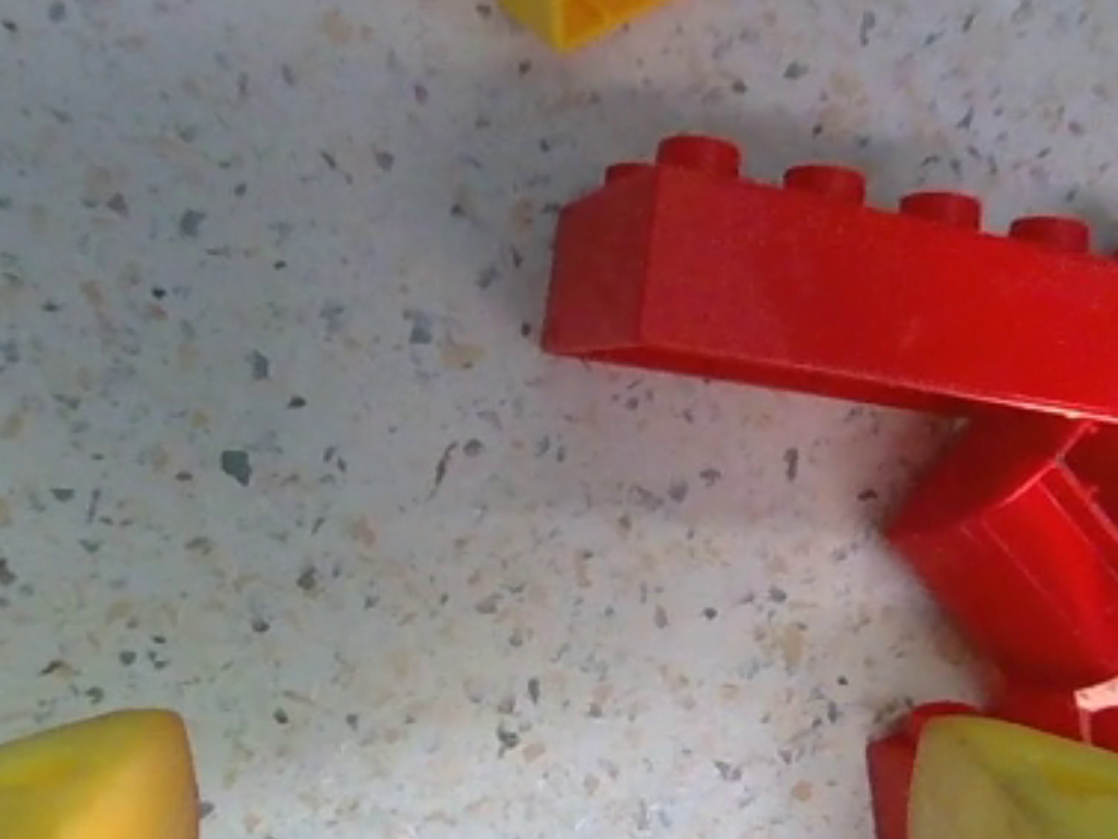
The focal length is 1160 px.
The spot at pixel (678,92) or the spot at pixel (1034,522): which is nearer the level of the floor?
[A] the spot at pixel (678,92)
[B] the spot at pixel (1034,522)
[A] the spot at pixel (678,92)
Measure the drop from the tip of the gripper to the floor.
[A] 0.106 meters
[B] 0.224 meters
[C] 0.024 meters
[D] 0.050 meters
[D] 0.050 meters
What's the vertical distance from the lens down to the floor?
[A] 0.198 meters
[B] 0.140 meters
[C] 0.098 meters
[B] 0.140 meters
